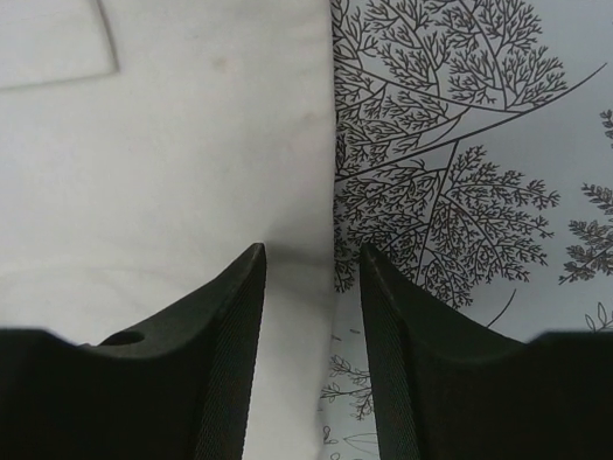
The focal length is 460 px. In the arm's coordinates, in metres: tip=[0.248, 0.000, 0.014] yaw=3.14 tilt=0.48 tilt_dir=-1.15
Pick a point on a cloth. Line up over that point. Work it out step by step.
Cloth: at (100, 195)
Going straight down, the gripper lands at: (314, 244)
Offset right in the picture ~ -0.079 m
Offset up in the picture ~ 0.011 m
Picture right, in the arm's axes = (cos(yaw), sin(yaw)) = (cos(3.14), sin(3.14)) = (-1.000, 0.002)
Picture up, in the arm's axes = (-sin(yaw), cos(yaw)) = (-0.002, -1.000)
Move = offset right * picture right + offset up * picture up = -0.079 * (-1.000, 0.002) + 0.011 * (-0.002, -1.000) = (0.079, -0.011) m
Goal = tip + move = (0.248, 0.000) + (0.079, -0.011) = (0.327, -0.011) m
Distance to move = sqrt(0.079**2 + (-0.011)**2) = 0.080 m
Already lined up (within 0.02 m)? 0.080 >= 0.02, so no
